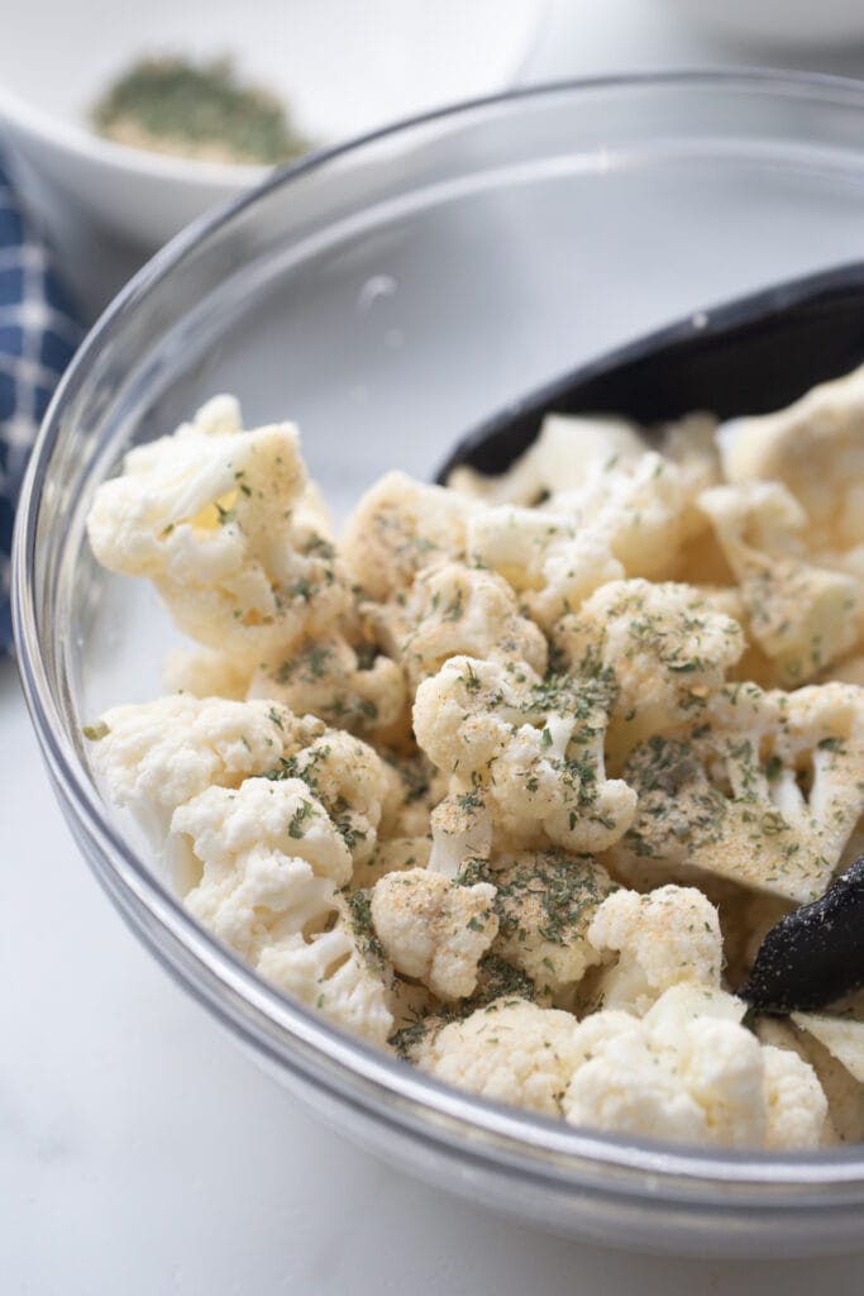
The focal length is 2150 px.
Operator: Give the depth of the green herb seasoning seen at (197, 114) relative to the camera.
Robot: Roughly 59.9 centimetres.
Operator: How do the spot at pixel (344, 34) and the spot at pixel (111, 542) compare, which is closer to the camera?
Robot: The closer one is the spot at pixel (111, 542).
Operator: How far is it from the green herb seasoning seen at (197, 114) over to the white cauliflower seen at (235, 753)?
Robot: It's about 26.8 centimetres.
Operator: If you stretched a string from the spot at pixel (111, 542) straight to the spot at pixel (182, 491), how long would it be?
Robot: 1.7 centimetres
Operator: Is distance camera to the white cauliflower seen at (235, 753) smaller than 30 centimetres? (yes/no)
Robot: No
